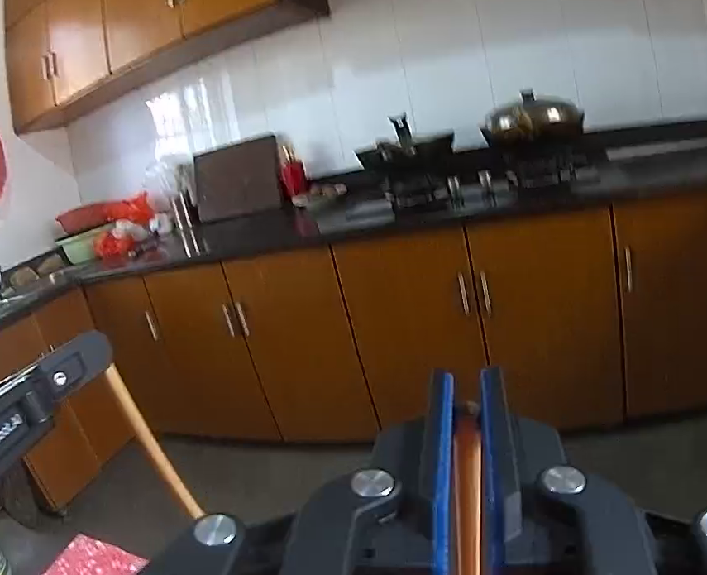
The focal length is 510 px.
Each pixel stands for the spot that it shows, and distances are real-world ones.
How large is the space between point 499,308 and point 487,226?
221mm

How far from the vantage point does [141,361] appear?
5.933 ft

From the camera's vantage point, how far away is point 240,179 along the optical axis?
6.402 ft

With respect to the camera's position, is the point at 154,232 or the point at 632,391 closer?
the point at 632,391

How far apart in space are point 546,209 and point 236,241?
0.944m

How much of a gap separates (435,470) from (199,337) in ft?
5.454

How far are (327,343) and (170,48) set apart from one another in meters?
1.158

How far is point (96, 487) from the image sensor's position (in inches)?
64.85

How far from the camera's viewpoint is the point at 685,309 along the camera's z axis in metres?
1.110

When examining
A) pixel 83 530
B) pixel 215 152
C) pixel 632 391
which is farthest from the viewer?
pixel 215 152

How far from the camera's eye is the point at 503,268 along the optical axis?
123.4cm

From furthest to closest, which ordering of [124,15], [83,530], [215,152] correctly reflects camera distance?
[215,152] → [124,15] → [83,530]

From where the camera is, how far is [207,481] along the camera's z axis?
163.4 cm

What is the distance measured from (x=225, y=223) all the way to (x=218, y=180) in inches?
8.27

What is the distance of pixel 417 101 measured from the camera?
1.690 m

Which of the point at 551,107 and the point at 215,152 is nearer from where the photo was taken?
the point at 551,107

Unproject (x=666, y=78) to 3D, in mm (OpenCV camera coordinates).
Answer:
(1021, -710, 1364)

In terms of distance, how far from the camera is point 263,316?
1.525 metres

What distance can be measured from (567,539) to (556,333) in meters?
1.288

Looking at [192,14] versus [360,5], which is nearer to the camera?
[192,14]

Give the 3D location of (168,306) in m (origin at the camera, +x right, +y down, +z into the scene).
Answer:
(-0.635, 0.069, 1.651)

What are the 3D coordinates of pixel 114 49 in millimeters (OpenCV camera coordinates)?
(-960, -862, 1636)

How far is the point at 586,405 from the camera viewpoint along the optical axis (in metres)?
1.305
